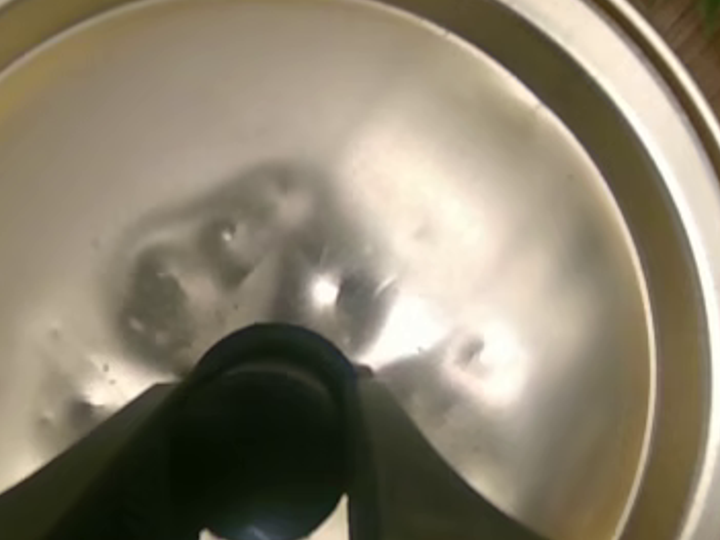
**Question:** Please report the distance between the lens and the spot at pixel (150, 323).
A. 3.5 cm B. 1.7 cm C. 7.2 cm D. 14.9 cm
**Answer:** D

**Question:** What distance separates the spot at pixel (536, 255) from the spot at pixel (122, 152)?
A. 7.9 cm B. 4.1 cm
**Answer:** A

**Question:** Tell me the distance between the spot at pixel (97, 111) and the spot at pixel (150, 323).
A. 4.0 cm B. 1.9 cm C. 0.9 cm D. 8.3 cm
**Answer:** A

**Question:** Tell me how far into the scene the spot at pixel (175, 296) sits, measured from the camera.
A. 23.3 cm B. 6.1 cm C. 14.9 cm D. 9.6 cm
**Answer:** C

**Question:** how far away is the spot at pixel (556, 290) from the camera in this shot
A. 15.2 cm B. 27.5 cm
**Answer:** A

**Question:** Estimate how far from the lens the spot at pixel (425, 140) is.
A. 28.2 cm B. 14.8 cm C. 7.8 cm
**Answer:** B

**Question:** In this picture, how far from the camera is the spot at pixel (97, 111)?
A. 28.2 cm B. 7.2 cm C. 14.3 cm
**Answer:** C

